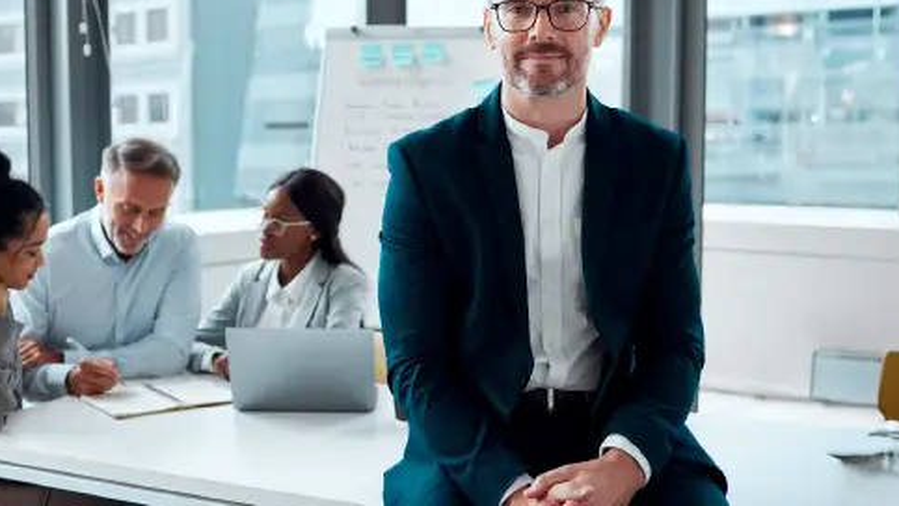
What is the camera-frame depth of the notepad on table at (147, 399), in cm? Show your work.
Edge pixels: (85, 403), (228, 383)
Real span across the line of sight ≈ 30.0 cm
Span in the image = √((228 − 85)² + (403 − 383)²) = 144 px
Focal length ≈ 1190 px
Distance = focal length × real span / span in the image = 1190 × 30.0 / 144 = 247.9 cm
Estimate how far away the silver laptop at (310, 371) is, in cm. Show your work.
Edge pixels: (228, 368), (376, 368)
Real span across the line of sight ≈ 28.5 cm
Span in the image = 376 − 228 = 148 px
Distance = focal length × real span / span in the image = 1190 × 28.5 / 148 = 229.2 cm
